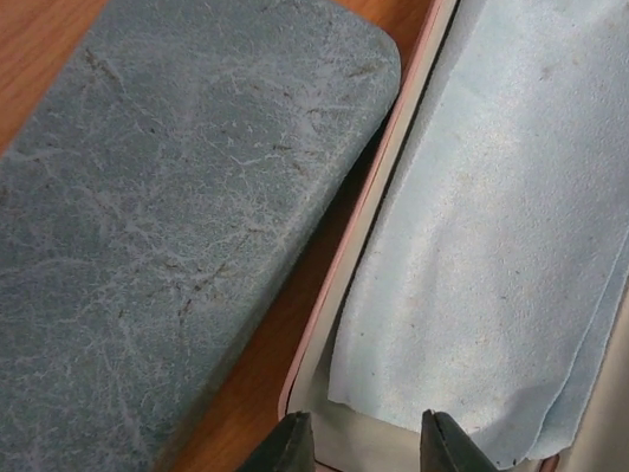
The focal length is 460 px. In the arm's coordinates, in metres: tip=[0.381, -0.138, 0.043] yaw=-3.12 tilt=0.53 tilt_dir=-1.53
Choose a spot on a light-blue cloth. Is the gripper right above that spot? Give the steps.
Light-blue cloth: pixel (488, 285)
Where the gripper would land: (367, 420)
Error right in the picture ≈ 0.032 m
Error up in the picture ≈ 0.034 m
Picture right, in the arm's axes = (cos(yaw), sin(yaw)) = (cos(-3.12), sin(-3.12)) = (-1.000, -0.022)
Picture up, in the arm's axes = (-sin(yaw), cos(yaw)) = (0.022, -1.000)
Move = error right × picture right + error up × picture up = 0.032 × (-1.000, -0.022) + 0.034 × (0.022, -1.000) = (-0.031, -0.035) m
Target = tip + move = (0.381, -0.138) + (-0.031, -0.035) = (0.350, -0.173) m
Length of the move = √((-0.031)² + (-0.035)²) = 0.047 m
Lined up (within 0.02 m)? 0.047 ≥ 0.02, so no
